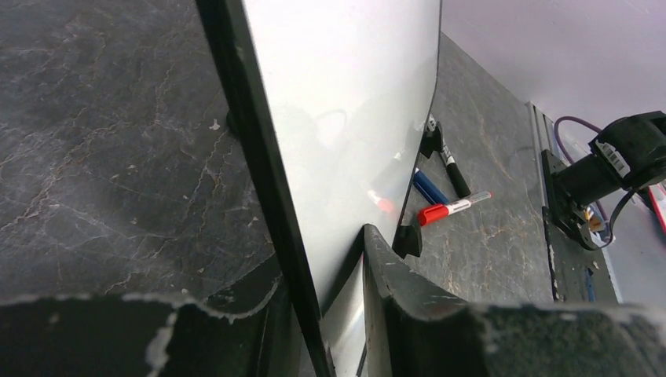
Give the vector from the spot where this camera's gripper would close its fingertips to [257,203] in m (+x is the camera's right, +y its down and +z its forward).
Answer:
(-0.051, -0.010, 0.074)

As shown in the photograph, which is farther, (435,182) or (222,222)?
(435,182)

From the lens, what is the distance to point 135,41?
0.243m

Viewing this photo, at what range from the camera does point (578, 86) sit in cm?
69.8

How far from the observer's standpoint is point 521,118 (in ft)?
2.140

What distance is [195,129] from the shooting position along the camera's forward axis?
229 millimetres

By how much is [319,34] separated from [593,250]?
1.754 ft

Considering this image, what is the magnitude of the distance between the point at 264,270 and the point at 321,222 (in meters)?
0.022

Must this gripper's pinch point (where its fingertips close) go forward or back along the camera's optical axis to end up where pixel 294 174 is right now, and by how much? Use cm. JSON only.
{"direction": "back", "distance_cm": 7.4}

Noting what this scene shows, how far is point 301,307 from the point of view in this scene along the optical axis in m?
0.093

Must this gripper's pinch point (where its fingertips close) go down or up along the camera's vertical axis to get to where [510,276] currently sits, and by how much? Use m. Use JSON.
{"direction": "down", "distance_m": 0.066}

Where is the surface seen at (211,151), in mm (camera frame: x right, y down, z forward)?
(-85, -26, 226)

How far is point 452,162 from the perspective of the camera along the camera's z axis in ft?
1.234

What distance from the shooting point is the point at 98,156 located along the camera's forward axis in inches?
7.23

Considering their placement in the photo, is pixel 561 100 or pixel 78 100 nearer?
pixel 78 100

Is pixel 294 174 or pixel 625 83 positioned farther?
pixel 625 83

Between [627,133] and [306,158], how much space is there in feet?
1.713

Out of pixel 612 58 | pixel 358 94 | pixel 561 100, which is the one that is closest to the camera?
pixel 358 94

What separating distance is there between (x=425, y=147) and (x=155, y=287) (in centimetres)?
29.0

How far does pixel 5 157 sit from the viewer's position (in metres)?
0.161

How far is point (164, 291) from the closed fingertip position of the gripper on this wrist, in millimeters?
90

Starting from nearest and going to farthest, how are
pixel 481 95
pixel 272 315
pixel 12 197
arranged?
pixel 272 315, pixel 12 197, pixel 481 95

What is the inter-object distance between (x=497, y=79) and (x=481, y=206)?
1.567 ft

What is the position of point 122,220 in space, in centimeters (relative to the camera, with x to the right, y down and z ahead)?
(-11.1, 1.5, 17.2)

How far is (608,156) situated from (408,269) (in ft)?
1.638

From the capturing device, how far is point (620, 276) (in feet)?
1.535

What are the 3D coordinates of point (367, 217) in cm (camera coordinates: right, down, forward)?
(1.2, 1.2, 14.6)
